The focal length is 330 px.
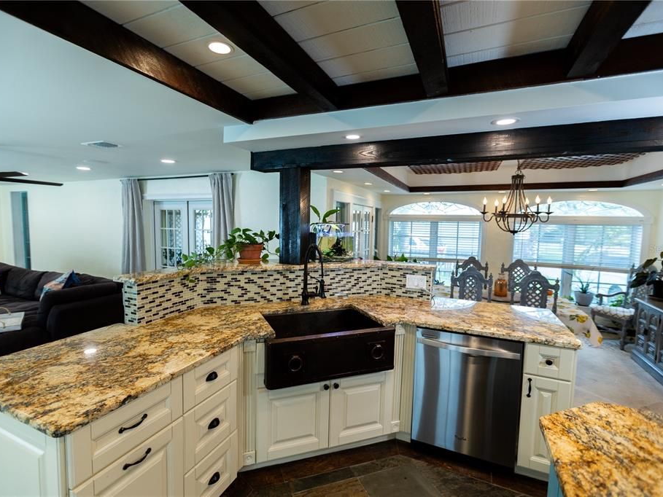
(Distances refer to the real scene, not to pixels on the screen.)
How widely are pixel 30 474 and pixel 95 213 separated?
5.53 metres

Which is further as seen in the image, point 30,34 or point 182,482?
point 182,482

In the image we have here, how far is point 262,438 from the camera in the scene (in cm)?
188

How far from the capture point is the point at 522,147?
80.0 inches

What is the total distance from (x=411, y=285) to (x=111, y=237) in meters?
5.11

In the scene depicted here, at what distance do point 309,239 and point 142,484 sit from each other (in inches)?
75.4

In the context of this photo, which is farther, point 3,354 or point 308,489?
point 3,354

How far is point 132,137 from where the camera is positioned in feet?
8.42

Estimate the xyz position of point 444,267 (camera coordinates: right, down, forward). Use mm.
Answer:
(2236, 372, 6604)

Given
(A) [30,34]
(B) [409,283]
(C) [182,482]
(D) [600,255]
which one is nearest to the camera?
(A) [30,34]

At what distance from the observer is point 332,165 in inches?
99.7

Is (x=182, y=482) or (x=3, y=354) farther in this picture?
(x=3, y=354)

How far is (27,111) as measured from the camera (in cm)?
195

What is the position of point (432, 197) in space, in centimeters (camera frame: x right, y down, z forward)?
(193, -99, 640)

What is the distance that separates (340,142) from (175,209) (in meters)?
3.76

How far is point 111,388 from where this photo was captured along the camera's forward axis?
1.11 metres

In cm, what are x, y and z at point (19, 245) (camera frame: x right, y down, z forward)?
(-614, -5, 615)

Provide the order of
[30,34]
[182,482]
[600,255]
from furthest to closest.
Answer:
[600,255] → [182,482] → [30,34]

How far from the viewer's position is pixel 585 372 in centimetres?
363

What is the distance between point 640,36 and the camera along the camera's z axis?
138cm

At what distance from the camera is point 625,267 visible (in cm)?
536

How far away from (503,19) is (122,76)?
5.31ft

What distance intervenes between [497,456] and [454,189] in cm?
455
